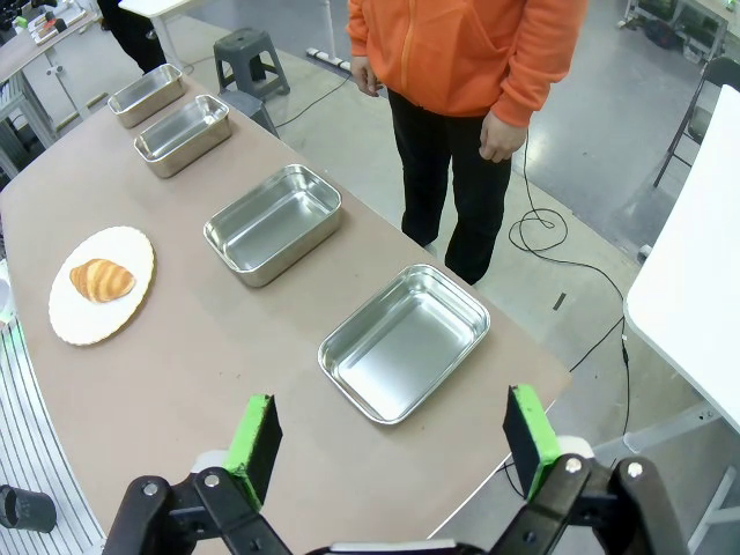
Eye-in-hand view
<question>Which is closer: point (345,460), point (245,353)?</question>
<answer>Point (345,460).</answer>
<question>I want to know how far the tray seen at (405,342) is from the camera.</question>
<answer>519 mm.</answer>
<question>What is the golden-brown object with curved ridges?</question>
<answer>It is a croissant.</answer>
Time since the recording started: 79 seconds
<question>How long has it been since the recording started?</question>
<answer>It has been 79 seconds since the recording started.</answer>
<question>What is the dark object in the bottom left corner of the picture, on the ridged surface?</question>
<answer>It is a dark, cup-like cylinder.</answer>
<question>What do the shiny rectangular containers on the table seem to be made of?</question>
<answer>Stainless steel or similar metal</answer>
